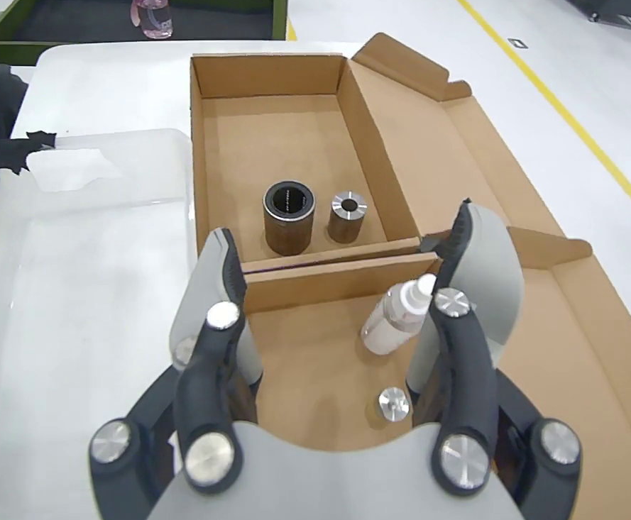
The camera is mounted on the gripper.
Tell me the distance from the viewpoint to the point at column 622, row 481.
about 293 millimeters

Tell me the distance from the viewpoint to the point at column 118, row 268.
about 374 millimeters

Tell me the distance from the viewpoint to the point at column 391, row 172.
about 382 millimeters

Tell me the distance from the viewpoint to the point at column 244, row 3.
about 926 millimeters

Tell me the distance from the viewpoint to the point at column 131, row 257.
about 380 millimeters

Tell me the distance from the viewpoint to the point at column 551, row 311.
about 371 millimeters

